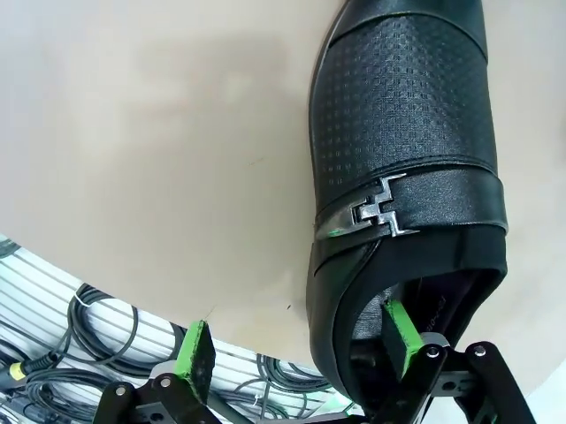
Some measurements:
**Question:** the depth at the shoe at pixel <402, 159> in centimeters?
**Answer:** 11.9

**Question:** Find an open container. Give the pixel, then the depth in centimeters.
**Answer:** No open container visible

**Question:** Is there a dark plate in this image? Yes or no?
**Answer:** No

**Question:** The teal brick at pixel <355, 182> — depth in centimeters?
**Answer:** No teal brick in this image

